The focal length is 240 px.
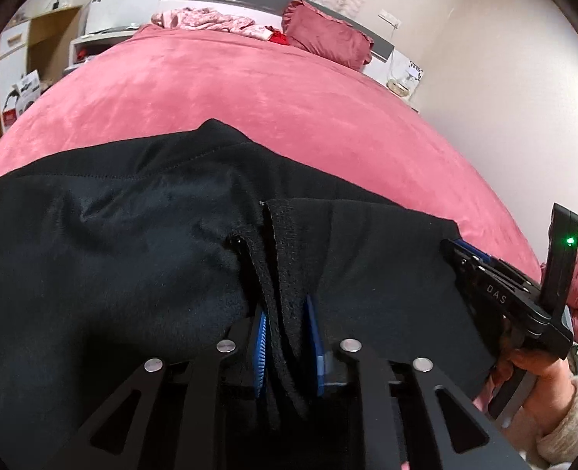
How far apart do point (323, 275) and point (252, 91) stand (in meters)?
0.307

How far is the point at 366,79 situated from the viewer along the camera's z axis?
1.219 meters

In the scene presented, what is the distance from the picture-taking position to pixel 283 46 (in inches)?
39.20

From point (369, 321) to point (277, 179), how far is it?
10.9 centimetres

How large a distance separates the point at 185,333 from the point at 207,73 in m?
0.395

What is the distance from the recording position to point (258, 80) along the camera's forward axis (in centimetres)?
35.6

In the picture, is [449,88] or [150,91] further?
[449,88]

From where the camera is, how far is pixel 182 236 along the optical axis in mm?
118

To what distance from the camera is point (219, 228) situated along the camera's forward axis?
0.128m

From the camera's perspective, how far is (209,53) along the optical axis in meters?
0.424

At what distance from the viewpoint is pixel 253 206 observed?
140 mm

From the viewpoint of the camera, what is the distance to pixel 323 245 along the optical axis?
0.138 m

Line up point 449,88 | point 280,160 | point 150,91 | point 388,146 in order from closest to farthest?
point 280,160 < point 150,91 < point 388,146 < point 449,88

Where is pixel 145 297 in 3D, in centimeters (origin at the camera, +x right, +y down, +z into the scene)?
(-6.5, 2.8, 9.1)

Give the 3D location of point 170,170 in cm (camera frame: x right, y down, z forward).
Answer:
(-7.5, -4.2, 13.4)

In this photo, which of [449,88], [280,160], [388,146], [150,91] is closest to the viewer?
[280,160]

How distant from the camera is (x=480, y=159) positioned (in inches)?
56.03

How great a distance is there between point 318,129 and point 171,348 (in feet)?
0.983

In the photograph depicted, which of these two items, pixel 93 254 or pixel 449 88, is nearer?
pixel 93 254

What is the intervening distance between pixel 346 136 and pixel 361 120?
0.441 ft

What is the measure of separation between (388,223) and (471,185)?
64.5 centimetres

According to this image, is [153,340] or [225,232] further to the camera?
[225,232]

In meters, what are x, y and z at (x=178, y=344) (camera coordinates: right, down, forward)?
(-0.048, 0.047, 0.088)
